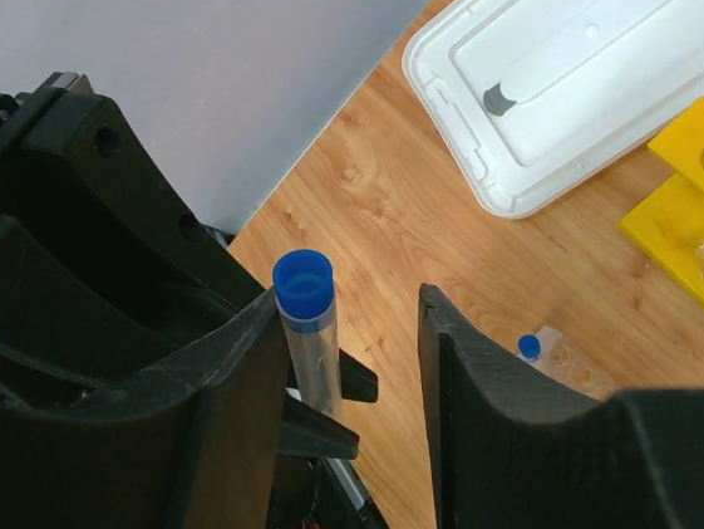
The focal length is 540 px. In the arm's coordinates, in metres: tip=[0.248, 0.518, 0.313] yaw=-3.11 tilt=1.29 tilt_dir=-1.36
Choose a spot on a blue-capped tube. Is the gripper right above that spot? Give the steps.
Blue-capped tube: pixel (305, 294)
Spot straight below the gripper: (584, 380)
Error right in the picture ≈ 0.012 m, ignoring height (the point only appears left of the landing spot because of the viewpoint)
Error up in the picture ≈ -0.008 m, ignoring height (the point only appears above the landing spot because of the viewpoint)
Picture right, in the arm's axes = (cos(yaw), sin(yaw)) = (cos(-3.11), sin(-3.11)) = (-1.000, -0.032)
Picture up, in the arm's axes = (-sin(yaw), cos(yaw)) = (0.032, -1.000)
Move = error right × picture right + error up × picture up = 0.012 × (-1.000, -0.032) + (-0.008) × (0.032, -1.000) = (-0.012, 0.008) m
Goal = tip + move = (0.248, 0.518) + (-0.012, 0.008) = (0.236, 0.526) m
Distance to move = √((-0.012)² + 0.008²) = 0.014 m
Lined up (within 0.02 m)? 0.014 < 0.02, so yes
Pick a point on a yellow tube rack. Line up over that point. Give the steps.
Yellow tube rack: pixel (700, 225)
Spot straight below the gripper: (584, 380)
Error right in the picture ≈ 0.090 m
Error up in the picture ≈ 0.091 m
Picture right, in the arm's axes = (cos(yaw), sin(yaw)) = (cos(-3.11), sin(-3.11)) = (-1.000, -0.032)
Picture up, in the arm's axes = (-sin(yaw), cos(yaw)) = (0.032, -1.000)
Move = error right × picture right + error up × picture up = 0.090 × (-1.000, -0.032) + 0.091 × (0.032, -1.000) = (-0.087, -0.094) m
Goal = tip + move = (0.248, 0.518) + (-0.087, -0.094) = (0.161, 0.424) m
Distance to move = √((-0.087)² + (-0.094)²) = 0.128 m
Lined up before the move (within 0.02 m)? 0.128 ≥ 0.02, so no
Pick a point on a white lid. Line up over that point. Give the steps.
White lid: pixel (613, 27)
Spot straight below the gripper: (584, 380)
Error right in the picture ≈ 0.062 m
Error up in the picture ≈ 0.267 m
Picture right, in the arm's axes = (cos(yaw), sin(yaw)) = (cos(-3.11), sin(-3.11)) = (-1.000, -0.032)
Picture up, in the arm's axes = (-sin(yaw), cos(yaw)) = (0.032, -1.000)
Move = error right × picture right + error up × picture up = 0.062 × (-1.000, -0.032) + 0.267 × (0.032, -1.000) = (-0.053, -0.269) m
Goal = tip + move = (0.248, 0.518) + (-0.053, -0.269) = (0.195, 0.249) m
Distance to move = √((-0.053)² + (-0.269)²) = 0.274 m
Lined up before the move (within 0.02 m)? 0.274 ≥ 0.02, so no
